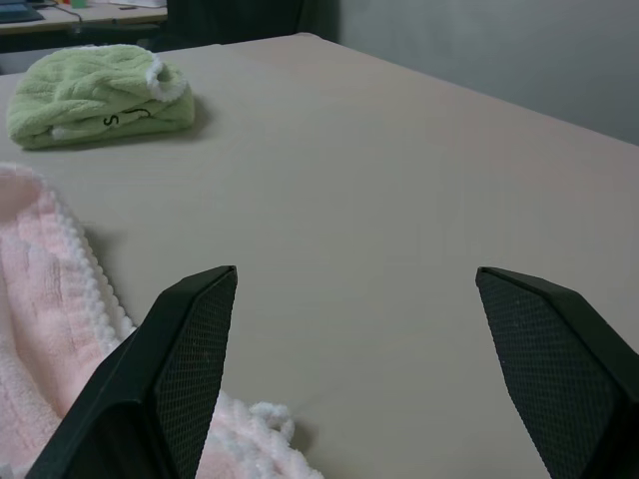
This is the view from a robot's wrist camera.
The depth at the spot at [536, 384] is 78 mm.
The spot at [532, 321] lies at roughly 78 mm from the camera.
For the spot at [75, 366] versus the spot at [544, 348], the deeper object is the spot at [75, 366].
A string stretched from the spot at [59, 116] to the spot at [544, 348] would measure 417 mm.
The front-to-back separation from the spot at [59, 313] back to the spot at [59, 116] is 163 mm.
The actual distance between the spot at [532, 321] and the spot at [59, 313] is close to 207 mm.
The spot at [552, 346] lies at roughly 72 mm from the camera.
